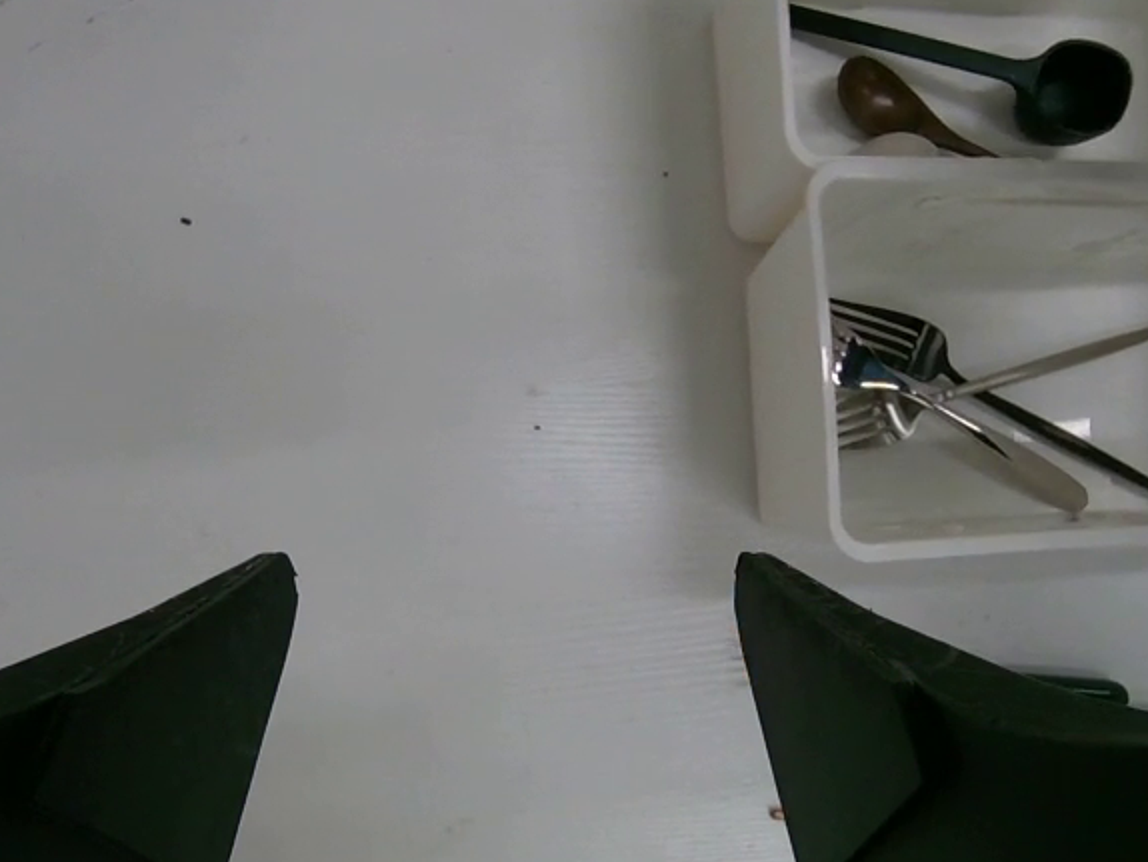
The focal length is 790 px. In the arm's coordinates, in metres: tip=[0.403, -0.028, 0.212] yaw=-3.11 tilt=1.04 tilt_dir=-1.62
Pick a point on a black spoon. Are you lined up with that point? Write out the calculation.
Black spoon: at (1075, 89)
Where the gripper would land if lowered straight down: (470, 585)
Error right in the picture ≈ 0.292 m
Error up in the picture ≈ 0.236 m
Picture right, in the arm's axes = (cos(yaw), sin(yaw)) = (cos(-3.11), sin(-3.11)) = (-1.000, -0.032)
Picture up, in the arm's axes = (-sin(yaw), cos(yaw)) = (0.032, -1.000)
Move = error right × picture right + error up × picture up = 0.292 × (-1.000, -0.032) + 0.236 × (0.032, -1.000) = (-0.284, -0.245) m
Goal = tip + move = (0.403, -0.028) + (-0.284, -0.245) = (0.119, -0.273) m
Length of the move = √((-0.284)² + (-0.245)²) = 0.375 m
Lined up (within 0.02 m)? 0.375 ≥ 0.02, so no
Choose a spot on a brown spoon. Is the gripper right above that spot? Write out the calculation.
Brown spoon: at (879, 99)
Where the gripper would land if lowered straight down: (470, 585)
Error right in the picture ≈ 0.190 m
Error up in the picture ≈ 0.225 m
Picture right, in the arm's axes = (cos(yaw), sin(yaw)) = (cos(-3.11), sin(-3.11)) = (-1.000, -0.032)
Picture up, in the arm's axes = (-sin(yaw), cos(yaw)) = (0.032, -1.000)
Move = error right × picture right + error up × picture up = 0.190 × (-1.000, -0.032) + 0.225 × (0.032, -1.000) = (-0.183, -0.231) m
Goal = tip + move = (0.403, -0.028) + (-0.183, -0.231) = (0.220, -0.259) m
Length of the move = √((-0.183)² + (-0.231)²) = 0.295 m
Lined up (within 0.02 m)? 0.295 ≥ 0.02, so no
